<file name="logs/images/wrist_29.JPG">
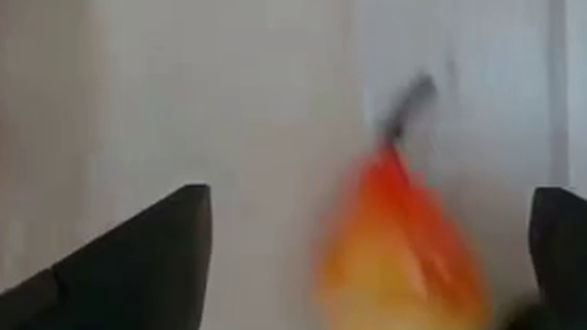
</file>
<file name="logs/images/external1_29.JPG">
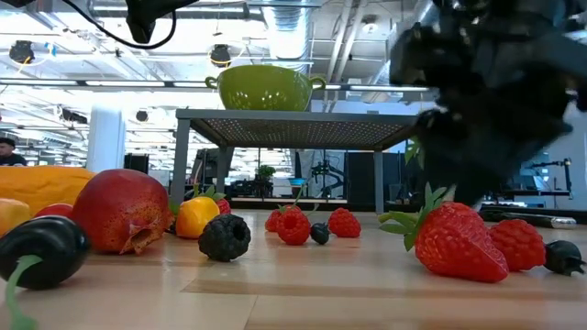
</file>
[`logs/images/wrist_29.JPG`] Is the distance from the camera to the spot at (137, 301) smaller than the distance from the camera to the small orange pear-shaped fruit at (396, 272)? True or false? true
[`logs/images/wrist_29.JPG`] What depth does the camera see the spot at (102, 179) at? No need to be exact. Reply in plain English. Depth: 5 inches.
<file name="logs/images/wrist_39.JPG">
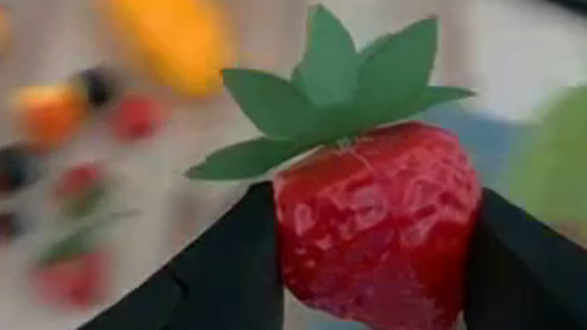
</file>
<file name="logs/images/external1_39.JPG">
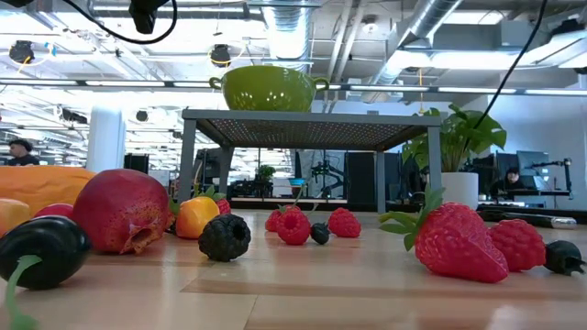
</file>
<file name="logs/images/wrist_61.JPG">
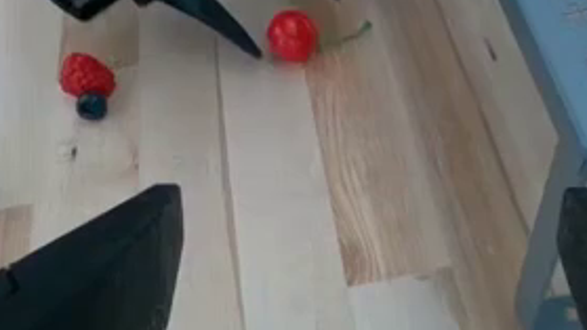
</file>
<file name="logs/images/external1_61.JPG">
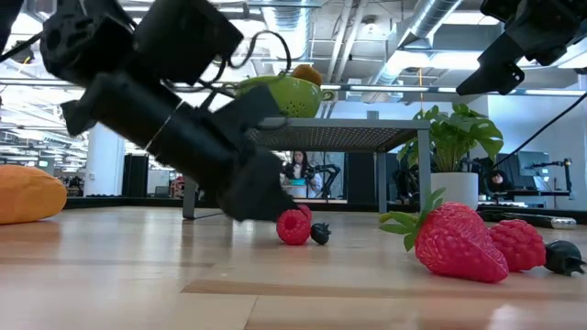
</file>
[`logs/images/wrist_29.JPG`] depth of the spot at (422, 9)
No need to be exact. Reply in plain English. 5 inches, roughly.
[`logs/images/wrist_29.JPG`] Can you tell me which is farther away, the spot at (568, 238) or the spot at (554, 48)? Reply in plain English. The more distant is the spot at (554, 48).
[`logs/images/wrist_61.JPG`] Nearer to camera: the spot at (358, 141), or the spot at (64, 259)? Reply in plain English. It's the spot at (64, 259).
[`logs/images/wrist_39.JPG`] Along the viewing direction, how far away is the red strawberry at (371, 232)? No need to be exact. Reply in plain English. About 4 inches from the camera.
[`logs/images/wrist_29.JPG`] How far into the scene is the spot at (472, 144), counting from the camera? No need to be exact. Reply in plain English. 5 inches from the camera.
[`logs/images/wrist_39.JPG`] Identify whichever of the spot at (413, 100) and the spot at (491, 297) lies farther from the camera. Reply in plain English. That would be the spot at (413, 100).
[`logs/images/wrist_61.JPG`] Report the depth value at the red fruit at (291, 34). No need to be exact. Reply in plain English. 13 inches.
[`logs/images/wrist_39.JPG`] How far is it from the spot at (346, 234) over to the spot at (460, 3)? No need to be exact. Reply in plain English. Looks like 20 inches.
